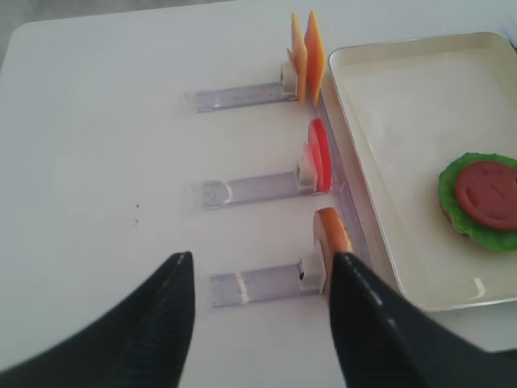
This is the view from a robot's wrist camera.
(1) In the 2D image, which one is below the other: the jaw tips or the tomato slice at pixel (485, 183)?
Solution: In the 2D image, the jaw tips are below the tomato slice at pixel (485, 183).
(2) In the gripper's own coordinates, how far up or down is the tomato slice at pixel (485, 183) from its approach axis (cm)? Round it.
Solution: Move the gripper 9 centimetres down.
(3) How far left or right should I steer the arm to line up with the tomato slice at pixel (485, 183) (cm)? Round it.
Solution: Should be 24 centimetres to the right.
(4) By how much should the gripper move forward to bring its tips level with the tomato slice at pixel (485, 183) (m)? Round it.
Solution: Close to 0.29 metres.
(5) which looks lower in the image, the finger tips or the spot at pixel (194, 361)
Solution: In the image, the spot at pixel (194, 361) appears lower than the finger tips.
